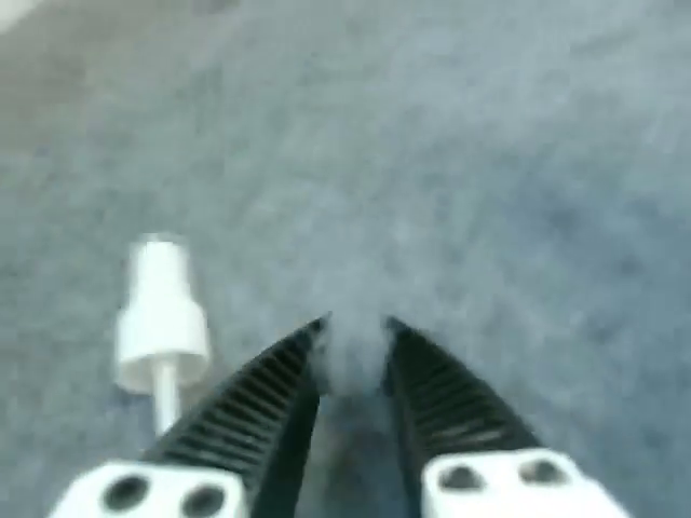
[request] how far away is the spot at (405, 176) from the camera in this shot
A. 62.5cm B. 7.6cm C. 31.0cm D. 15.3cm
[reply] D
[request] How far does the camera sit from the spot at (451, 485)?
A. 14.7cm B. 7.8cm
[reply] B
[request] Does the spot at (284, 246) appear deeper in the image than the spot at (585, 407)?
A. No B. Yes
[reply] B
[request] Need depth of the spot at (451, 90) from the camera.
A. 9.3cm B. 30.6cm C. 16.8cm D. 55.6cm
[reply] C
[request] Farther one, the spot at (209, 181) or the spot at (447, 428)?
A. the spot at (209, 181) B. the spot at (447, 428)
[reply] A
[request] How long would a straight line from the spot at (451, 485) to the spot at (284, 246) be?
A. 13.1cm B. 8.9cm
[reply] B
